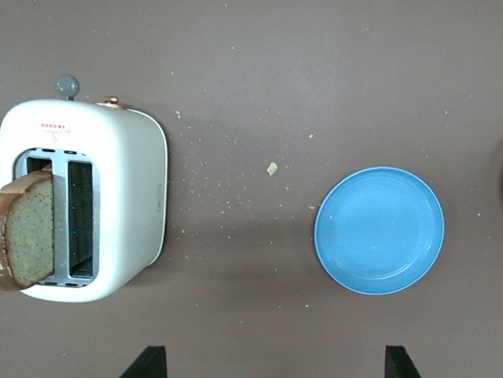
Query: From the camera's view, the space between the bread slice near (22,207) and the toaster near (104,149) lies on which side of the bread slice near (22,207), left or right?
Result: Right.
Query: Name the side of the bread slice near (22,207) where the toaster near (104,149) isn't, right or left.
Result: Left.
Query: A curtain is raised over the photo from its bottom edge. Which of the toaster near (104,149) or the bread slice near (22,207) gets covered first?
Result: The bread slice.
